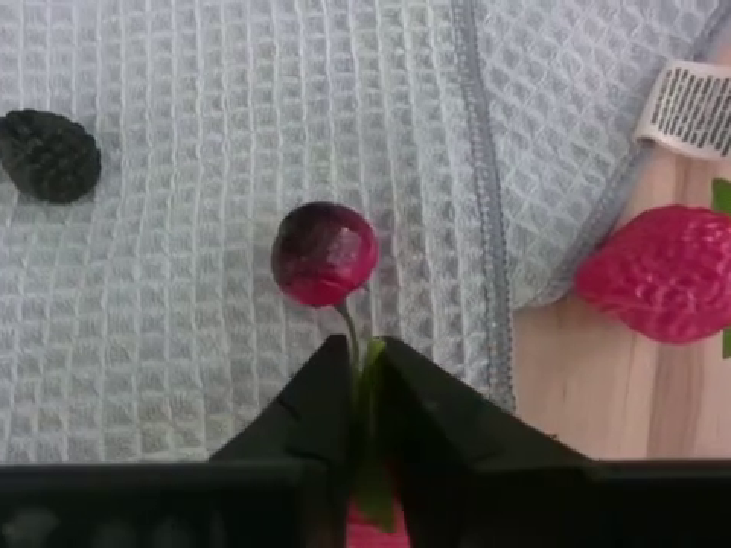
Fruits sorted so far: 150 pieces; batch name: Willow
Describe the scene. A dark gripper reaches in from the bottom edge, near a round dark red fruit with a stem. A blackberry lies to the left and a bright pinkish-red strawberry to the right. A pale grey waffle-weave cloth with a printed tag covers much of a light wooden surface.
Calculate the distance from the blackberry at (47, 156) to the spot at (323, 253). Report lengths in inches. ~2.9 inches
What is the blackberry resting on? A grey waffle-textured cloth
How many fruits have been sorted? 150 pieces of fruit have been sorted so far.
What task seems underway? Picking up fruit, possibly toy fruit
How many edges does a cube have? Twelve edges
